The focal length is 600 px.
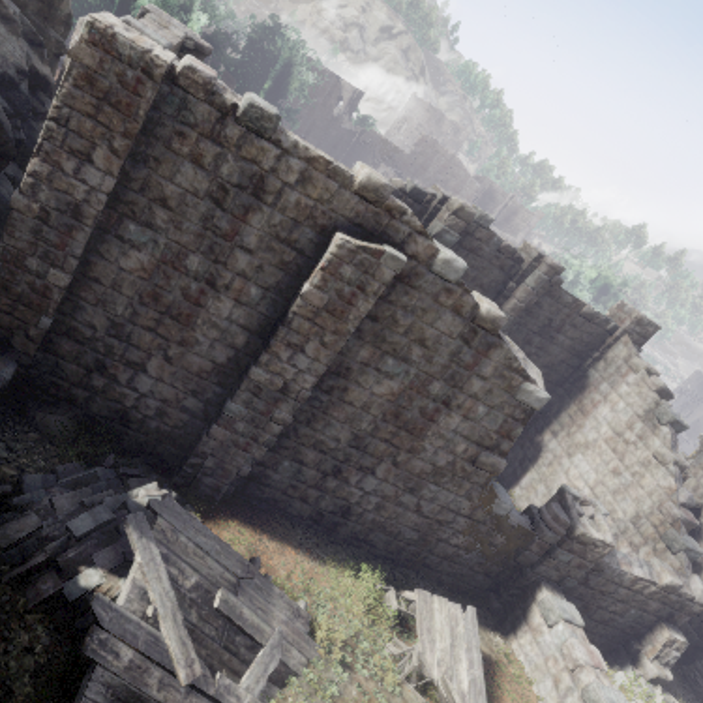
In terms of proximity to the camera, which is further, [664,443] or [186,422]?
[664,443]

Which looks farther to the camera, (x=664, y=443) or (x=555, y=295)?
(x=555, y=295)

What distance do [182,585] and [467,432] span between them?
720 centimetres

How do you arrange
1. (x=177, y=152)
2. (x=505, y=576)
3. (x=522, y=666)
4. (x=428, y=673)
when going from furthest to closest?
(x=505, y=576), (x=522, y=666), (x=428, y=673), (x=177, y=152)

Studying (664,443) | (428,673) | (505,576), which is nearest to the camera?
(428,673)

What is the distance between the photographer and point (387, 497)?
569 inches

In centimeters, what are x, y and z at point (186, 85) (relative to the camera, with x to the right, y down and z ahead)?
(-265, -421, 930)

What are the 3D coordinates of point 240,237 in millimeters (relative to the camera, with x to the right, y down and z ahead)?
(-2050, -2067, 10719)

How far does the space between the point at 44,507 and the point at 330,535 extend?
23.5 ft

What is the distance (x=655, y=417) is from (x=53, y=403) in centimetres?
1895

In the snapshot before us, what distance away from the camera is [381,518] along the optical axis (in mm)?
14761

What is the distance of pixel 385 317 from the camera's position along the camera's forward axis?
12005 mm

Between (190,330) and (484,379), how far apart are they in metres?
6.26

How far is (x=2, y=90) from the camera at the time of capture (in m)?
12.8

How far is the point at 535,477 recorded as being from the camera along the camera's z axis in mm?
24557

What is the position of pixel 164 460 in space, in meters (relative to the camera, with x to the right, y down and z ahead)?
(-4.22, 2.42, 12.96)

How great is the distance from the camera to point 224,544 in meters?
10.3

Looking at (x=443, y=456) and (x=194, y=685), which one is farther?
(x=443, y=456)

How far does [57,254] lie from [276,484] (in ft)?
22.8

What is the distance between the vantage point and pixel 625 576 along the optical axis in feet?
56.0

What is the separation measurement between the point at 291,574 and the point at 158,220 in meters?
7.71

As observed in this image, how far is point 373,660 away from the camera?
39.5 ft

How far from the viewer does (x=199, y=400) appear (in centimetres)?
1231
